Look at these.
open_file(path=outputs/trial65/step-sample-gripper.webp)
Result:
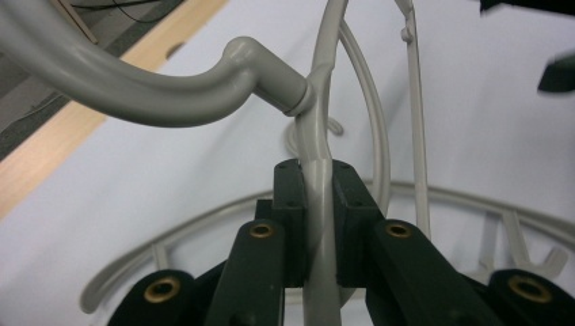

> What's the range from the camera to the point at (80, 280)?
about 26.7 centimetres
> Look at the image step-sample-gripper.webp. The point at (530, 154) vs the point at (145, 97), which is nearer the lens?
the point at (145, 97)
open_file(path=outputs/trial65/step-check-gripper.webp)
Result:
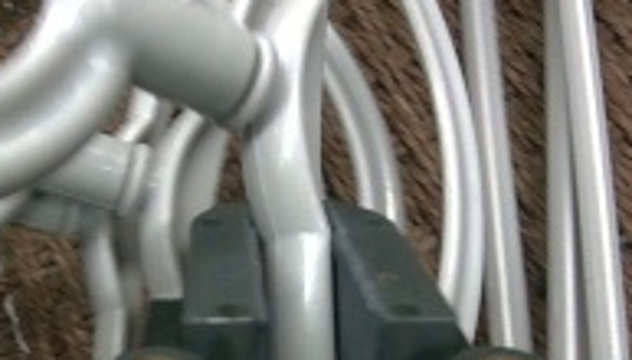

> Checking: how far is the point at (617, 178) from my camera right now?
about 20.0 centimetres
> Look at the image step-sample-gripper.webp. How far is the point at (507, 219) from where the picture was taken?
about 25.4 centimetres
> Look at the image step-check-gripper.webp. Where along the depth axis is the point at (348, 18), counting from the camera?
about 23.4 centimetres
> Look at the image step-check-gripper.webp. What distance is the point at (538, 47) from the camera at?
about 22.2 centimetres
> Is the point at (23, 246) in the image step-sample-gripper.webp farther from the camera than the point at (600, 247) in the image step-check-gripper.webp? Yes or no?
yes
